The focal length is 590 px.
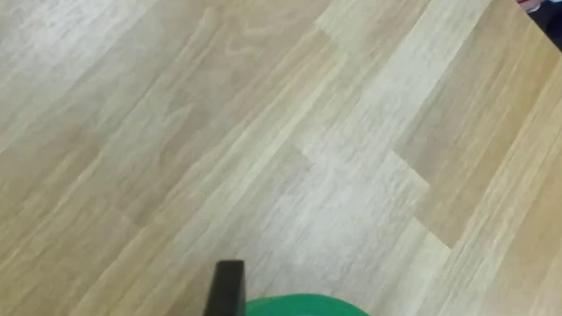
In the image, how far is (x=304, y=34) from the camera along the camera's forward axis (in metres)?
0.277

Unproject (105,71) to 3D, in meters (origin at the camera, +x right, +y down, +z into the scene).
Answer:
(-0.067, -0.033, 0.235)

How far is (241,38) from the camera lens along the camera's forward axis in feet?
0.864

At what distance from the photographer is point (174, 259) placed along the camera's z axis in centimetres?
22.6

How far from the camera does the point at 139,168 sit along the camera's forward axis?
0.755 ft

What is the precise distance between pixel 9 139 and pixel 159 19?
0.077 metres

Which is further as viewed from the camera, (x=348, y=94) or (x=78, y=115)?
(x=348, y=94)

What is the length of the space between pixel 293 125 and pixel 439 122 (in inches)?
3.19

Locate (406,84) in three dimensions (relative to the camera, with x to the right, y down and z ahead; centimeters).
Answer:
(6.2, -3.6, 29.4)

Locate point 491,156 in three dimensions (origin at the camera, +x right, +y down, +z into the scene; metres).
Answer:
(0.109, 0.000, 0.305)

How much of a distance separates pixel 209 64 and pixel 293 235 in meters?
0.080

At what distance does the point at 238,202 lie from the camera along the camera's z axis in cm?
24.3

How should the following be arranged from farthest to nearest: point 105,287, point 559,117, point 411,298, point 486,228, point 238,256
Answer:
point 559,117, point 486,228, point 411,298, point 238,256, point 105,287

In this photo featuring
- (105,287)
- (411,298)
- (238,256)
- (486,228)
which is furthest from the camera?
(486,228)

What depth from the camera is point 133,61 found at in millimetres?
241

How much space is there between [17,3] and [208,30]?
73 millimetres

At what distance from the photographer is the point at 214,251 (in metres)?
0.233

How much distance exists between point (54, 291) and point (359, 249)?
0.412 feet

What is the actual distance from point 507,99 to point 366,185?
107 millimetres

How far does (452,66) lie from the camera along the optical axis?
310mm

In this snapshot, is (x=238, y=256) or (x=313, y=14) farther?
(x=313, y=14)

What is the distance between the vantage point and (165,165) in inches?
9.24
